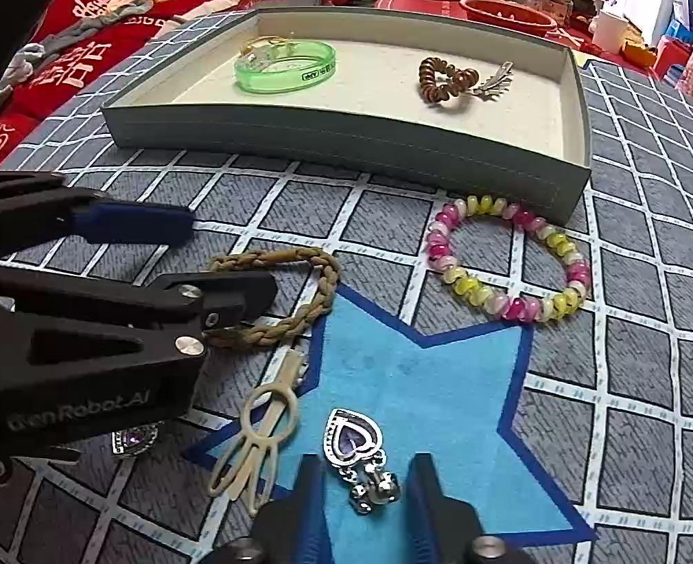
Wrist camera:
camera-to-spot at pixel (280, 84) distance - 27.1 cm
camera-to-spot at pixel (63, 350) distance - 7.9 cm
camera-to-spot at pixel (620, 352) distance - 14.4 cm
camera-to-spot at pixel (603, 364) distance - 14.0 cm
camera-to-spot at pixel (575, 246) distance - 16.9 cm
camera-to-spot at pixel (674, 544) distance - 9.3 cm
